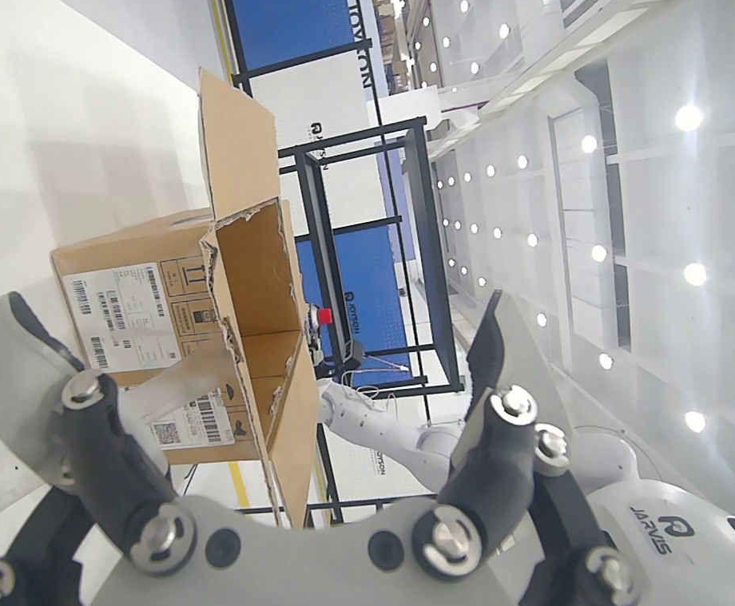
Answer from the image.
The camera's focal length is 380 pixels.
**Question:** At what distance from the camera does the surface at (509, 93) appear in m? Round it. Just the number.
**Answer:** 4.6

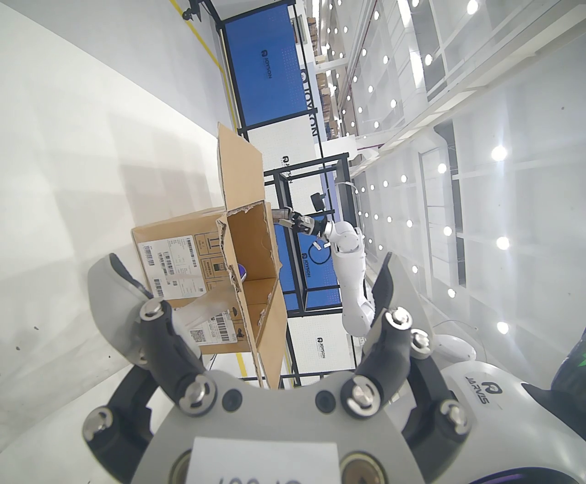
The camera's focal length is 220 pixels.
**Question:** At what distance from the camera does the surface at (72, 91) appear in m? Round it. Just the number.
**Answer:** 0.3

